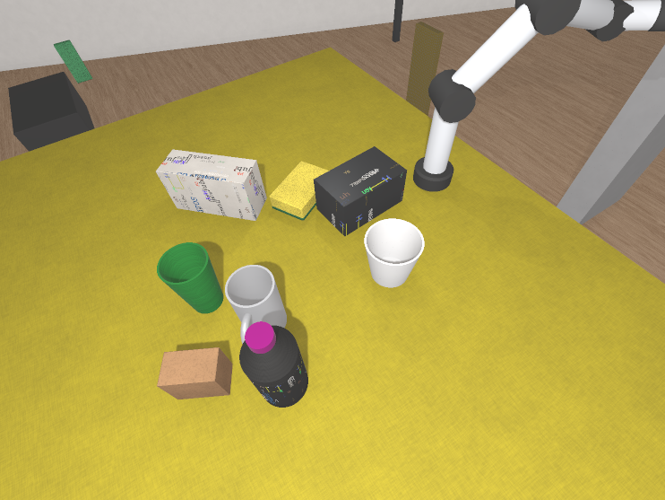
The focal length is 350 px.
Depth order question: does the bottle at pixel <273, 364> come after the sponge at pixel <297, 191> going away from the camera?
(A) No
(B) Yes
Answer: A
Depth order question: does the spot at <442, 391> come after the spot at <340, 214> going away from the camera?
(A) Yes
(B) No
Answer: B
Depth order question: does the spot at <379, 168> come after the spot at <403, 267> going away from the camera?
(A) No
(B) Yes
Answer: B
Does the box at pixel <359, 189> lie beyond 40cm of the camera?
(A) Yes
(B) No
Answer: A
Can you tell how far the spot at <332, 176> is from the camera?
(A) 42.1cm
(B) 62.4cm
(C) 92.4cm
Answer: B
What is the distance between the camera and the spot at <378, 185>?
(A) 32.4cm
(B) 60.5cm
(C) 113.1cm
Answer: B
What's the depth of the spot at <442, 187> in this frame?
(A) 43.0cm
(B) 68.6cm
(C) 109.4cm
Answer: B
